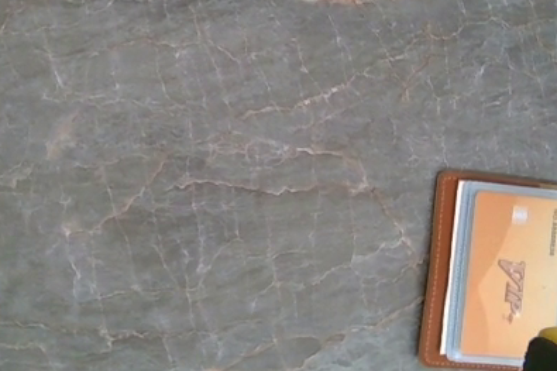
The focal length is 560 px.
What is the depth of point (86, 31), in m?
0.277
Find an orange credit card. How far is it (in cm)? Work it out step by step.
Position in the image: (513, 280)
Endpoints: (506, 355), (522, 197)
Size in the image = sqrt((522 - 506)^2 + (355 - 197)^2) = 159 px
Real size ≈ 8.5 cm
Depth = focal length * real size / size in the image = 560 * 8.5 / 159 = 29.9 cm
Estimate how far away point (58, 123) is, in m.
0.275
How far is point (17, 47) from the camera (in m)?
0.273
